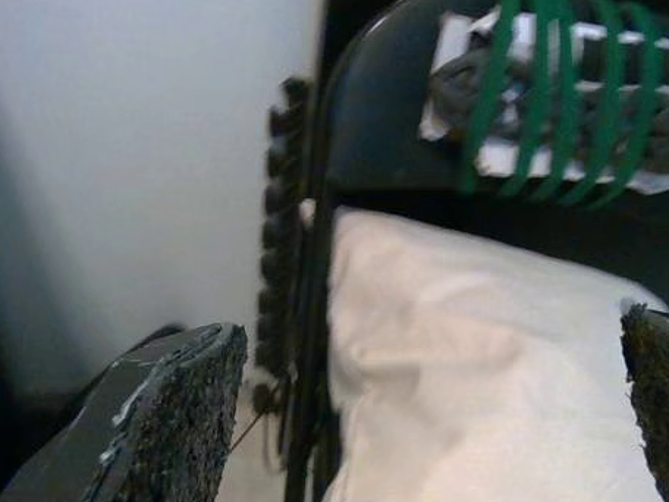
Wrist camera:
> As seen in the photo, which lies farther from the camera: the spot at column 386, row 354 or the pillow @ column 490, row 367?
a. the spot at column 386, row 354
b. the pillow @ column 490, row 367
a
> As seen in the photo, which lies farther from the camera: the spot at column 432, row 488 or the spot at column 611, row 74?
a. the spot at column 611, row 74
b. the spot at column 432, row 488
a
> As seen in the photo, which lies farther from the camera: the spot at column 169, row 74 or the spot at column 162, row 370?
a. the spot at column 162, row 370
b. the spot at column 169, row 74
b
> As seen in the photo, which lies farther from the camera: the spot at column 492, row 435 or the spot at column 349, row 407?
a. the spot at column 492, row 435
b. the spot at column 349, row 407
b
> In three-dimensional space, how far apart are the pillow @ column 490, row 367 and the spot at column 349, row 407?
a. 11 centimeters
b. 23 centimeters
a
> For the log: distance between the spot at column 492, row 435 and the spot at column 386, row 354?
a. 6 centimeters
b. 12 centimeters
b
